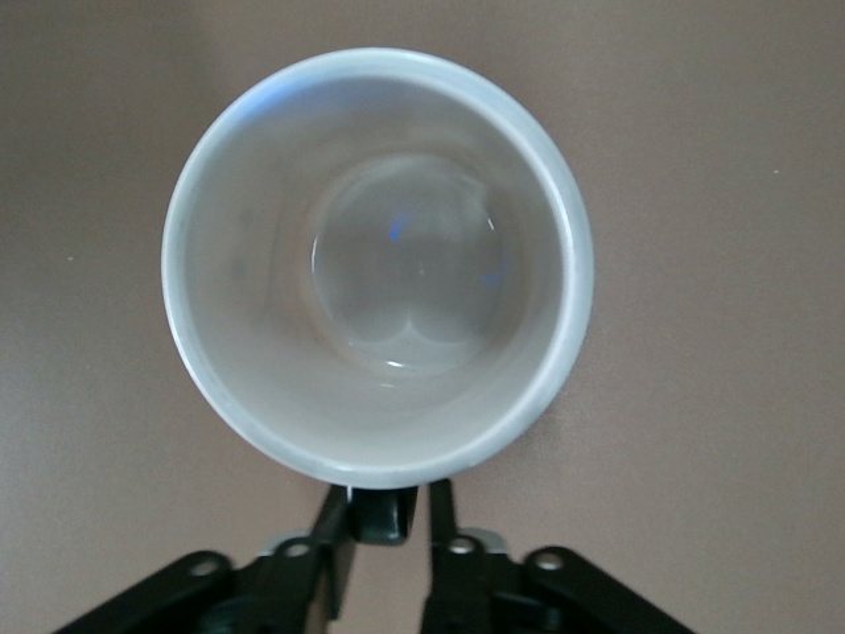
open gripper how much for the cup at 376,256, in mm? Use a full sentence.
The cup at 376,256 is approximately 96 mm in width.
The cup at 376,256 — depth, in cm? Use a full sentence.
The camera sees the cup at 376,256 at a depth of 19.5 cm.
